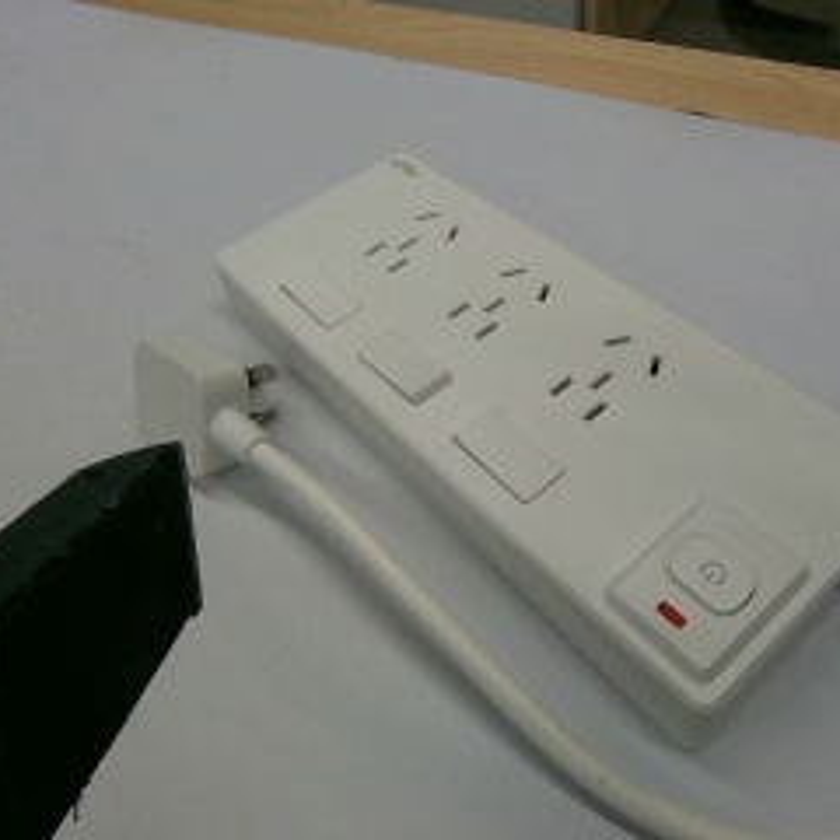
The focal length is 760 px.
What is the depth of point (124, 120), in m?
0.382
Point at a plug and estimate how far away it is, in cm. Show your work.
Location: (197, 383)
Endpoints: (204, 344), (204, 474)
Apparent span = 474 - 344 = 130 px
True span ≈ 3.7 cm
Distance from the camera = focal length · true span / apparent span = 760 · 3.7 / 130 = 21.6 cm
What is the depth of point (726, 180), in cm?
30.0
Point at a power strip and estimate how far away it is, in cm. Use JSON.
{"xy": [670, 495], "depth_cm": 18.3}
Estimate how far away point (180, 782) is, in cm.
17.6
